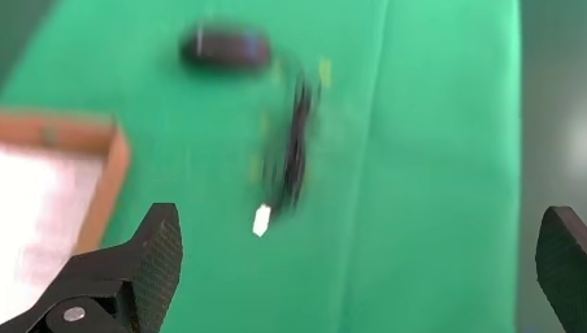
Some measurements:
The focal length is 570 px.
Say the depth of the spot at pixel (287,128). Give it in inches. It's 23.5 in away.
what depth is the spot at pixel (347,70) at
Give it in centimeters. About 63.3 cm from the camera.
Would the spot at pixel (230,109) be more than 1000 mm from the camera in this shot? No
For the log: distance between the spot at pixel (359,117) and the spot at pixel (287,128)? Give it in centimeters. Estimated: 7.6 cm.
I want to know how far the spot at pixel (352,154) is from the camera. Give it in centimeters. About 57.2 cm from the camera.
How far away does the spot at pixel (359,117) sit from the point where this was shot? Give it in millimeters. That's 598 mm.
